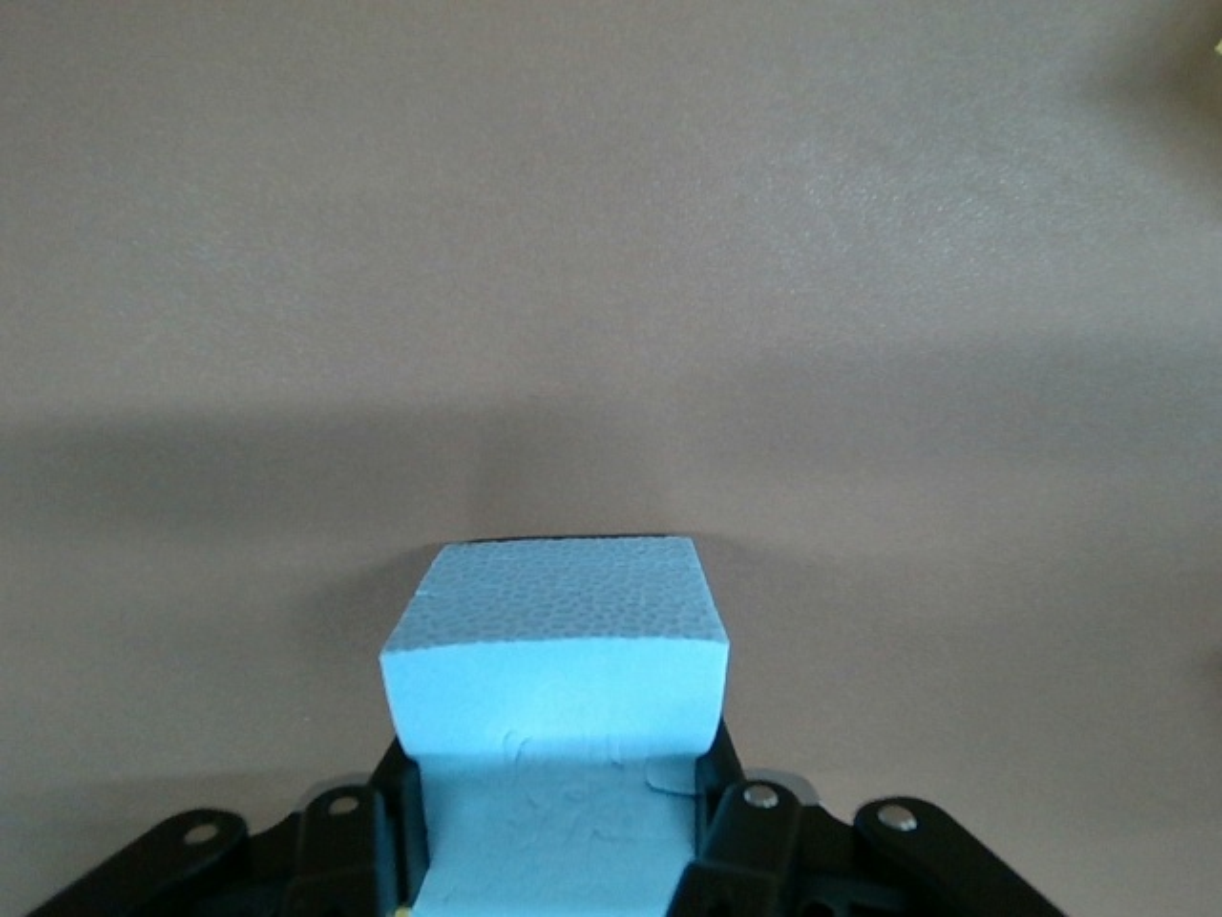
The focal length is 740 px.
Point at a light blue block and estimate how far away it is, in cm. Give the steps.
Position in the image: (554, 667)
Opposite edges: (396, 726), (715, 726)
Size in pixels = 715 − 396 = 319 px
Actual size ≈ 5.5 cm
Distance = focal length × actual size ÷ size in pixels = 740 × 5.5 ÷ 319 = 12.8 cm
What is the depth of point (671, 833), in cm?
12.9
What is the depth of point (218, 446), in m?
0.183
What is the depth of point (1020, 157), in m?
0.175
